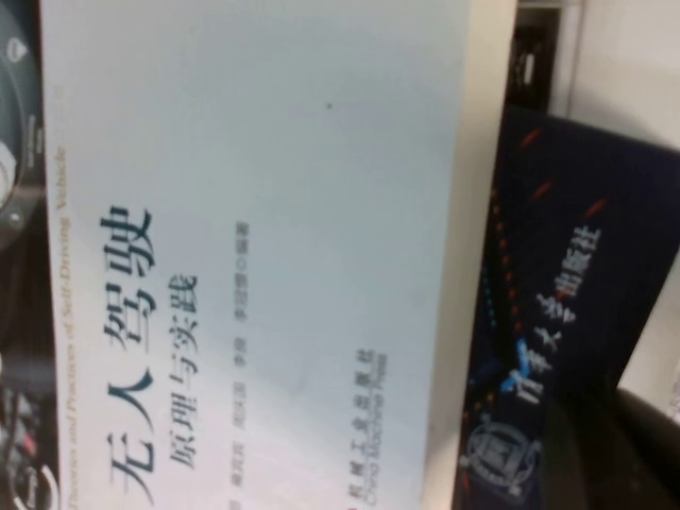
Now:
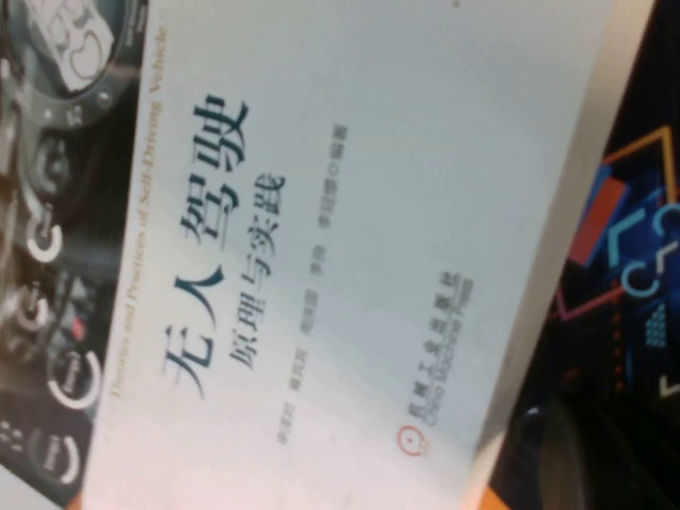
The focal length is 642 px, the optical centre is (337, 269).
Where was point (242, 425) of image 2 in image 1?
out of view
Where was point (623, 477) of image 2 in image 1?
on the gripper
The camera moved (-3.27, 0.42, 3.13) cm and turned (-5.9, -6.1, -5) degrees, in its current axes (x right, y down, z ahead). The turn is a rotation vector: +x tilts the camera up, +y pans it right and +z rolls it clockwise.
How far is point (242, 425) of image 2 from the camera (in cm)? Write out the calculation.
Same point in image 1: out of view, so can't triangulate
Depth by eye ≈ 13.6 cm
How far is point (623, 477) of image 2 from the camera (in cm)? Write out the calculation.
Same point in image 1: it moves with the camera, so can't triangulate
Depth by eye ≈ 8.6 cm
